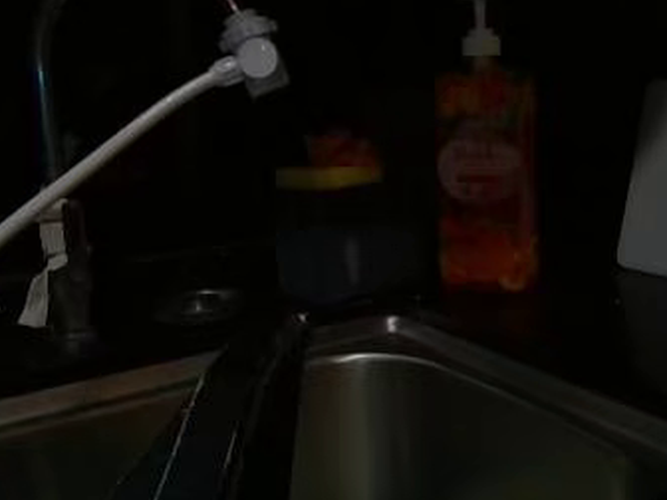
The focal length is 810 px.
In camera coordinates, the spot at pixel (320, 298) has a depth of 75.2 cm.
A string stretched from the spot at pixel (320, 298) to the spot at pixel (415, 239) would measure 11.2 cm.
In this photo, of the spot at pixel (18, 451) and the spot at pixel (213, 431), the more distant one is the spot at pixel (18, 451).
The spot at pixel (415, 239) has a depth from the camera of 78.1 cm.
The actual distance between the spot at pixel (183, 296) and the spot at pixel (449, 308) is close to 23.8 cm.
